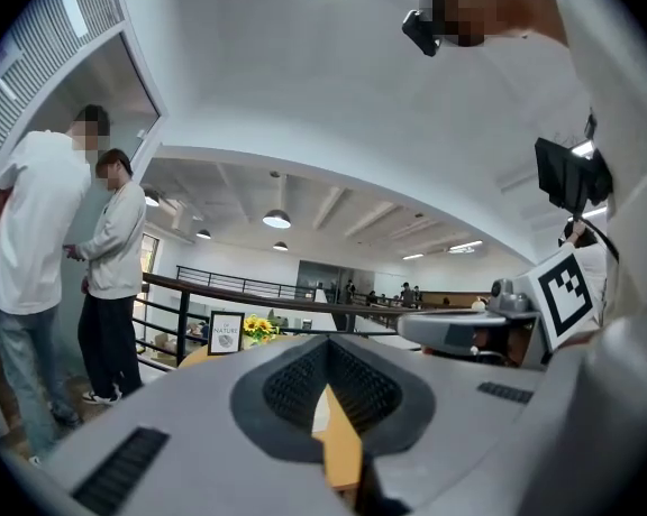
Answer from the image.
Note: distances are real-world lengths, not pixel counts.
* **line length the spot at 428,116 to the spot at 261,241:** 5.87 meters
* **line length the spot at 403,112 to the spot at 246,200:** 4.76 meters
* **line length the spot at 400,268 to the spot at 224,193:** 7.25 meters
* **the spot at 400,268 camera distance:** 7.05 meters
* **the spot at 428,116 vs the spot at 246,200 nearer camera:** the spot at 428,116
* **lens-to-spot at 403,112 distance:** 1.84 meters
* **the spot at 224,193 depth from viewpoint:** 4.40 meters
